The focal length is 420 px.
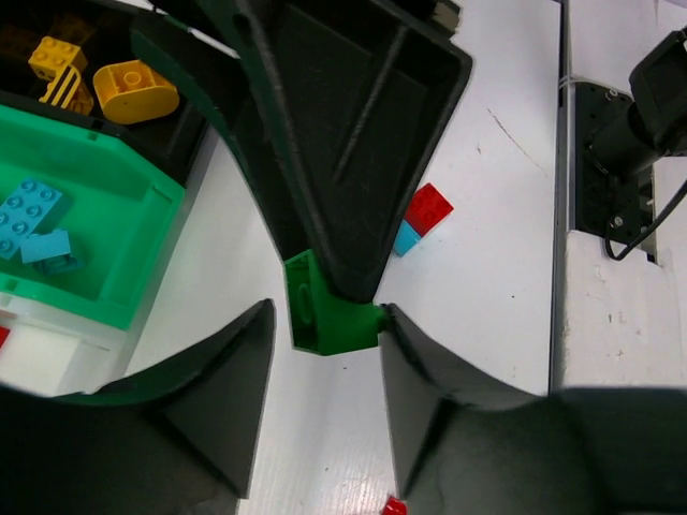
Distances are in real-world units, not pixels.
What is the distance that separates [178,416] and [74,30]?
439 mm

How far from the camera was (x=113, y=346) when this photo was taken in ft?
0.956

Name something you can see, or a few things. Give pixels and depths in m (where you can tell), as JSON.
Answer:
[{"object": "black bin", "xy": [177, 123]}, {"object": "green bin", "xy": [129, 252], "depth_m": 0.303}]

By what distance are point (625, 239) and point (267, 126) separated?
1.452ft

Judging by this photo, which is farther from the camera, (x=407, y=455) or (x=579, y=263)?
(x=579, y=263)

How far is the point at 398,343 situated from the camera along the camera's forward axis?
106 mm

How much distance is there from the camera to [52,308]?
10.17 inches

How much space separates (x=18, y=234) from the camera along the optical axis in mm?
314

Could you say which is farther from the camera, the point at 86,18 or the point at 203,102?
the point at 86,18

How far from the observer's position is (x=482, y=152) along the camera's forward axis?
1.466 ft

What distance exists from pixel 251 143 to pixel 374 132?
0.051 m

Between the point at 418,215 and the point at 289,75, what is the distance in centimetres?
24.1

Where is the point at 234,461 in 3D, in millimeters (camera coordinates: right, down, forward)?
(-26, 49, 101)

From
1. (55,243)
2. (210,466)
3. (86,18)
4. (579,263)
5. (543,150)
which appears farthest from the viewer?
(543,150)

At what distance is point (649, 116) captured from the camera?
1.214 ft

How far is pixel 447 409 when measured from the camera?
60mm

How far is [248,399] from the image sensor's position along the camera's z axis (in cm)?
11.3

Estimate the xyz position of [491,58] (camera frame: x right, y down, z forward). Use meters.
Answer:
(0.177, -0.240, 0.495)
